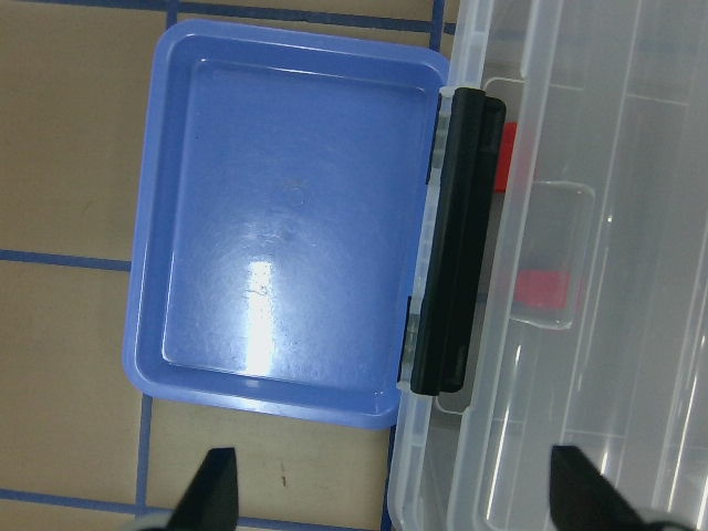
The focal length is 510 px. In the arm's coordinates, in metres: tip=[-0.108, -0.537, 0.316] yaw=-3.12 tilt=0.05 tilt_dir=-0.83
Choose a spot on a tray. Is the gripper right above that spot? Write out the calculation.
Tray: at (282, 278)
Where the gripper would land: (382, 306)
Gap right in the image ≈ -0.092 m
Gap up in the image ≈ 0.027 m
Image right, in the arm's axes = (cos(yaw), sin(yaw)) = (cos(-3.12), sin(-3.12)) = (-1.000, -0.022)
Image up, in the arm's axes = (-sin(yaw), cos(yaw)) = (0.022, -1.000)
Move = gap right * image right + gap up * image up = -0.092 * (-1.000, -0.022) + 0.027 * (0.022, -1.000) = (0.093, -0.025) m
Target = tip + move = (-0.108, -0.537) + (0.093, -0.025) = (-0.015, -0.562) m
Distance to move = sqrt(0.093^2 + (-0.025)^2) = 0.096 m
Lined up (within 0.02 m)? 0.096 >= 0.02, so no
